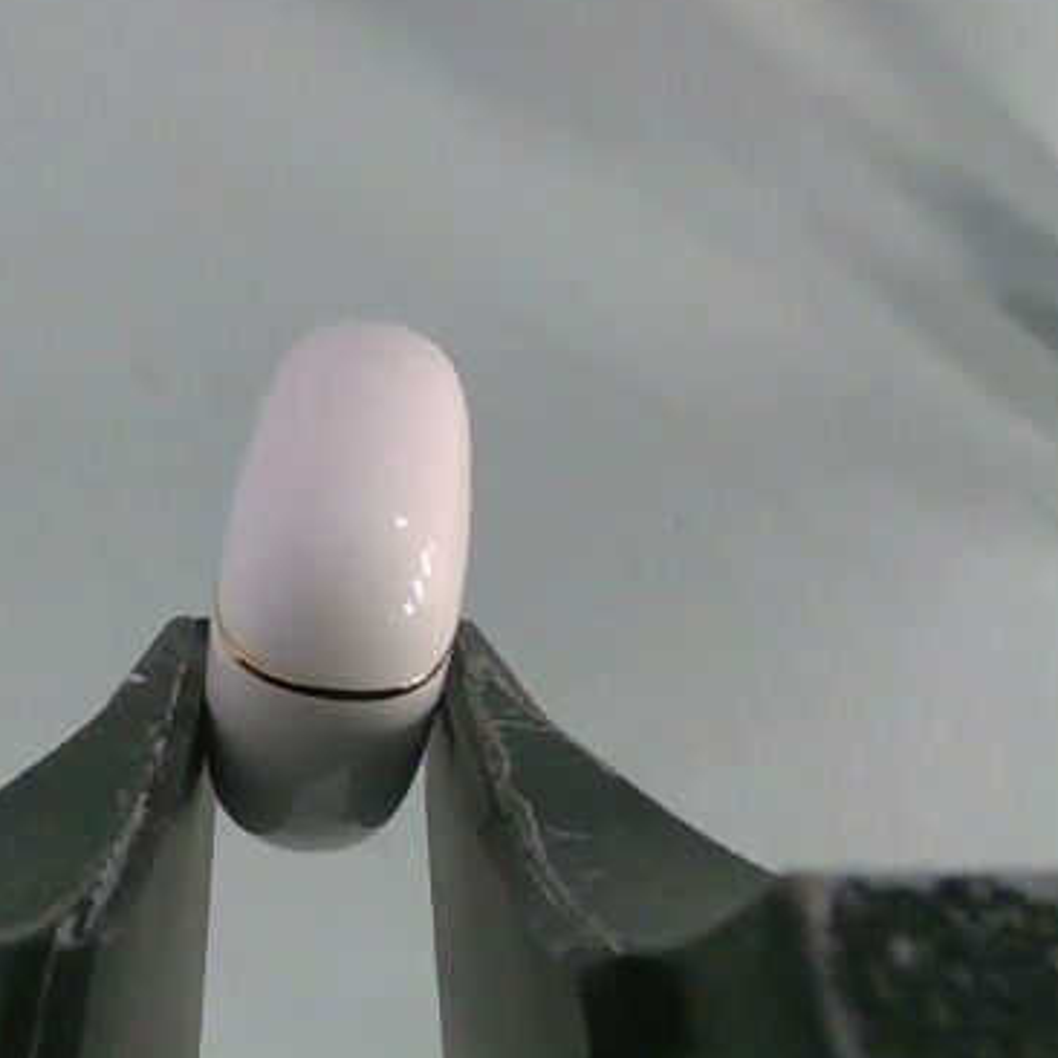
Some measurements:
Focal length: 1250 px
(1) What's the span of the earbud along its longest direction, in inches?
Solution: 2.1 inches
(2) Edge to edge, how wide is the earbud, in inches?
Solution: 0.9 inches
